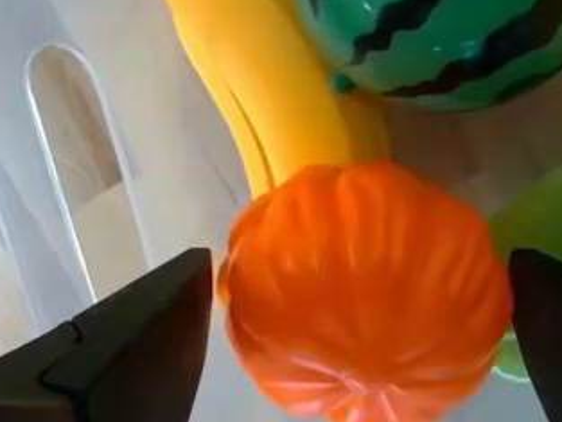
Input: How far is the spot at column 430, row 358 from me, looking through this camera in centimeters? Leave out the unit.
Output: 10
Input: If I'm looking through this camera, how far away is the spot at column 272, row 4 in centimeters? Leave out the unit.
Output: 12
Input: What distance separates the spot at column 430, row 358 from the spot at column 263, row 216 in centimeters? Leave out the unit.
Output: 4
